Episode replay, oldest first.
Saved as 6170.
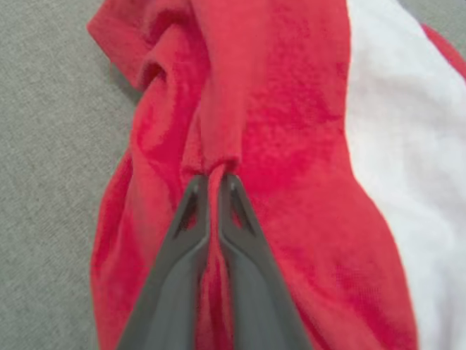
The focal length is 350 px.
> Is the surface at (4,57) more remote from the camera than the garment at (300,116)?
yes
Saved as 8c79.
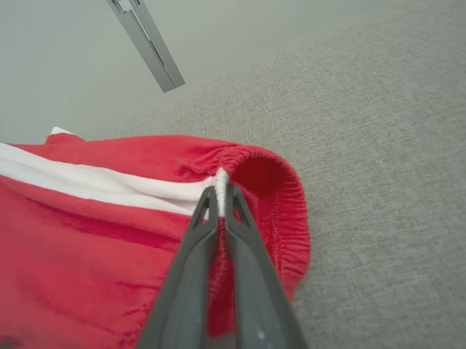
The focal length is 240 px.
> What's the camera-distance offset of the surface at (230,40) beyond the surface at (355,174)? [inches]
17.7 inches
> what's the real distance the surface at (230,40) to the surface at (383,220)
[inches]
23.5 inches
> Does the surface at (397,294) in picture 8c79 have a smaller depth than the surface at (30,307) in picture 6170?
yes
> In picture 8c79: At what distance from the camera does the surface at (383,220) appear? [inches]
4.8 inches
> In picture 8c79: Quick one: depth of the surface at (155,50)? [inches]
23.5 inches
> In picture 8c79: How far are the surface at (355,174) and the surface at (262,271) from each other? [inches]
4.1 inches
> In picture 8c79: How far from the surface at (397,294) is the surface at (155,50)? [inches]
26.5 inches
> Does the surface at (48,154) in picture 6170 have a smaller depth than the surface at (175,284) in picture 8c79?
no
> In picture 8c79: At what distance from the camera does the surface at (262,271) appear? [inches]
2.5 inches
